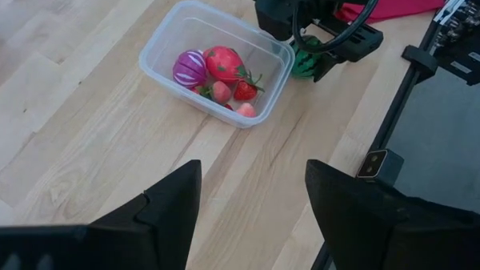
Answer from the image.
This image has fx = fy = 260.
Operator: The large red fruit near 224,62 left of the gripper?
Robot: yes
Operator: The red strawberry near 220,90 left of the gripper?
Robot: yes
Operator: From where this photo was taken, how far away is the red strawberry near 220,90?
Robot: 36.7 cm
